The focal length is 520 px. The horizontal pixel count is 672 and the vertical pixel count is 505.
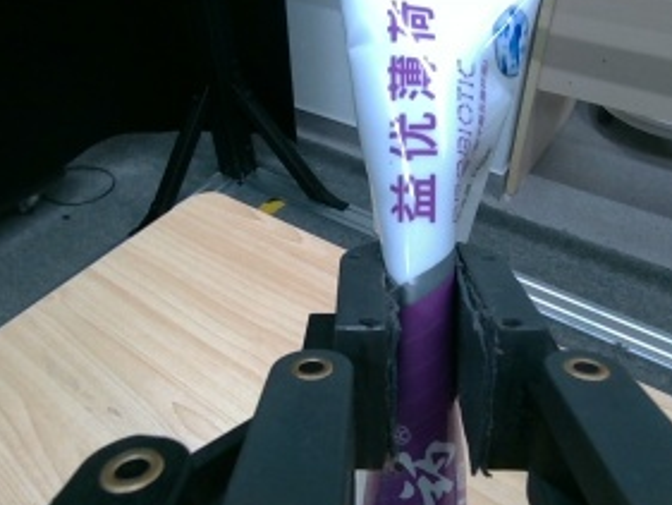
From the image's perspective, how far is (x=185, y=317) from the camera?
399 millimetres

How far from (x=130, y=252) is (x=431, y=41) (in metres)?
0.418

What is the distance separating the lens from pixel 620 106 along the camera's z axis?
1110 mm

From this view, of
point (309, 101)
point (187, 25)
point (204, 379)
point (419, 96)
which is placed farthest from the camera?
point (309, 101)

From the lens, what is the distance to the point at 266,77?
1384 mm

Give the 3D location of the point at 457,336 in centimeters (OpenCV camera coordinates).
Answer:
(2.2, 1.5, 9.2)

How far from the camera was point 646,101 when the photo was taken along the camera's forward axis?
1.073 metres

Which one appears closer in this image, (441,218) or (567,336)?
(441,218)

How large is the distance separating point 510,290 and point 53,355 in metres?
0.380

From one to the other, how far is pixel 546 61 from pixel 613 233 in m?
0.469

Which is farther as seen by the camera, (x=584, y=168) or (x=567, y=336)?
(x=584, y=168)

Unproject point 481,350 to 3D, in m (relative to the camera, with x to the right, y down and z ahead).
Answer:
(0.022, 0.015, 0.078)

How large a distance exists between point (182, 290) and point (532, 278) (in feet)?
3.186

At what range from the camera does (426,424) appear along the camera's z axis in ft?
0.302

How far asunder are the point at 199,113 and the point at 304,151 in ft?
1.231

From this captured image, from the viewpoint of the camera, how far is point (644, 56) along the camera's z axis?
1.026m

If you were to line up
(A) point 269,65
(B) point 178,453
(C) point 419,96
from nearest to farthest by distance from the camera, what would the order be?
(B) point 178,453 < (C) point 419,96 < (A) point 269,65

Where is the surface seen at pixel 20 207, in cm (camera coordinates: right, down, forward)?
(-84.9, -12.3, 145.6)

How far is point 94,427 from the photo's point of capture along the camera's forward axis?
33.8 cm

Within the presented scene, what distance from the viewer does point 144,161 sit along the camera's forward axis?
5.396 feet

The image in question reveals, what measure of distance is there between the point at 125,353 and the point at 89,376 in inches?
1.06

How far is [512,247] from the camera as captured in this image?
1.276 meters
